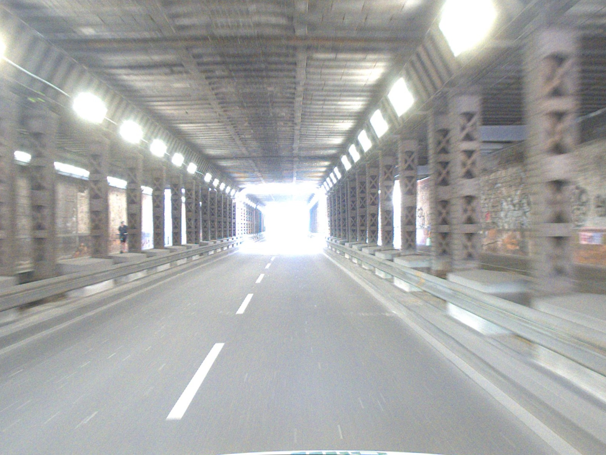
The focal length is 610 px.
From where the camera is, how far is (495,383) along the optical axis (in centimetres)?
611

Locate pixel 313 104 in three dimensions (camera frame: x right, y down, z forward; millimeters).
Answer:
(275, -3267, 16957)

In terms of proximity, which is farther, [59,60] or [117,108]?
[117,108]

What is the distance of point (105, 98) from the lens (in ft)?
48.2

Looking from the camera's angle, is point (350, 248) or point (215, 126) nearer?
point (215, 126)

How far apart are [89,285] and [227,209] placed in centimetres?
3206

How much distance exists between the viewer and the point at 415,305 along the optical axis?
35.4 ft

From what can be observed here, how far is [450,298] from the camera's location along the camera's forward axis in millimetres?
9253

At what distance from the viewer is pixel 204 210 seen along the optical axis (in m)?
34.2

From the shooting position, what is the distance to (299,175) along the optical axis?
40662mm

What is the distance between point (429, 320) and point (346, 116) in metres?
10.7

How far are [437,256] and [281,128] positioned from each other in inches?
420

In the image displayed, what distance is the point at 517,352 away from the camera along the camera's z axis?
6.60 m

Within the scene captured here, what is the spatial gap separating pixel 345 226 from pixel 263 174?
7.53 m

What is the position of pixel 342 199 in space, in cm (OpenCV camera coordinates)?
(222, -148, 3426)

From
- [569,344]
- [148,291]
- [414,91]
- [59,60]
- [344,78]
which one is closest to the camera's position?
[569,344]

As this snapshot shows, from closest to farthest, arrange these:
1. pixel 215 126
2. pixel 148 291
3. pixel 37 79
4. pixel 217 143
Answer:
pixel 37 79
pixel 148 291
pixel 215 126
pixel 217 143

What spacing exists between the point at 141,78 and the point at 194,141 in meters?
10.2

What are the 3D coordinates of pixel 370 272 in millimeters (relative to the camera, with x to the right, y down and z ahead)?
(2039, 1306, 18468)

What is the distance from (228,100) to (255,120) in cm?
341

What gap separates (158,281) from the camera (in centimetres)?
1743

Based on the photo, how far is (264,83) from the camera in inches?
576

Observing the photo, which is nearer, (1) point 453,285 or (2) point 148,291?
(1) point 453,285
